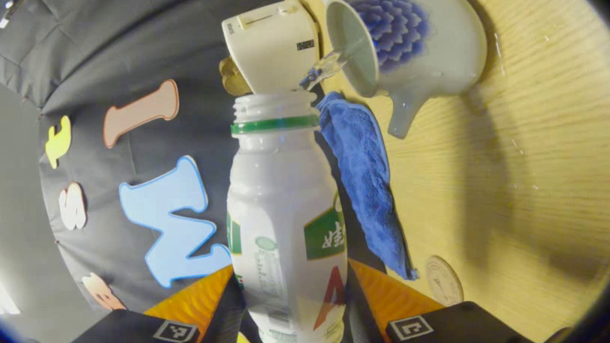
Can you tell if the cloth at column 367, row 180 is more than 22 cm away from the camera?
yes
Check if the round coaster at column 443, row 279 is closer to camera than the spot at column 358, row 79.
no
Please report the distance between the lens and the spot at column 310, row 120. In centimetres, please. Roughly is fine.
10 cm
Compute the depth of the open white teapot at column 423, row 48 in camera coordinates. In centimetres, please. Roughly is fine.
8 cm
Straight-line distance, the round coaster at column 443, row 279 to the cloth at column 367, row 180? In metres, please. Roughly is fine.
0.21 m
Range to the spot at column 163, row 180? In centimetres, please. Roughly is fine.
56 cm
